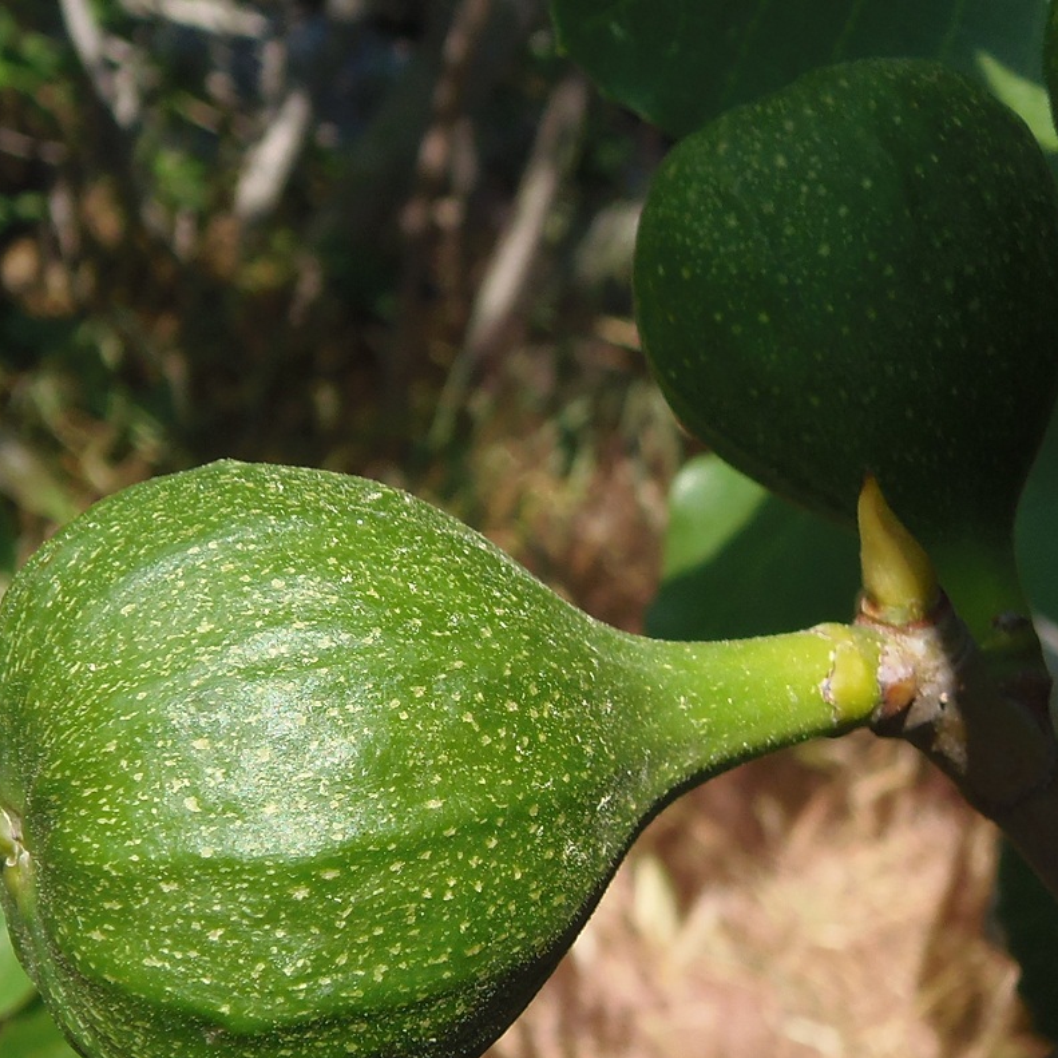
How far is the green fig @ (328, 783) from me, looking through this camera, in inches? 6.0 inches
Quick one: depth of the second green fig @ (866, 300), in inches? 6.6 inches
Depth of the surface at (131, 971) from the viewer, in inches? 6.1 inches
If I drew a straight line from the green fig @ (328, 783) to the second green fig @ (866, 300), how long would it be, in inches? 2.2 inches
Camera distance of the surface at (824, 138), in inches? 6.8 inches
